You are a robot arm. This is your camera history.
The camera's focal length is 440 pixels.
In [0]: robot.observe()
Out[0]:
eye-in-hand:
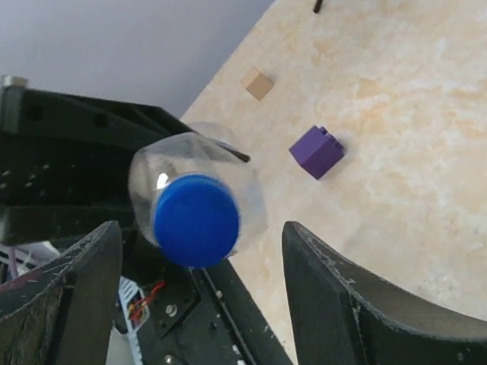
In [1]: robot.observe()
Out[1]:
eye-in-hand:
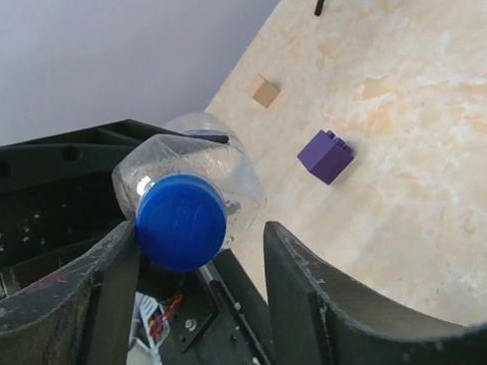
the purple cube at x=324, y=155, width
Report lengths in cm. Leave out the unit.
4.4
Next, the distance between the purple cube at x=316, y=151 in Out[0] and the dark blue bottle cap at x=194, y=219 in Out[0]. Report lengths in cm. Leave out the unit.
30.9
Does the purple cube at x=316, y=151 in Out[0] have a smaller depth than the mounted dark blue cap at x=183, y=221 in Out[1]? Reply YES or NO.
NO
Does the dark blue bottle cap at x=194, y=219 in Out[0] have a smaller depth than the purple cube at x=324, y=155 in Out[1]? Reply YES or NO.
YES
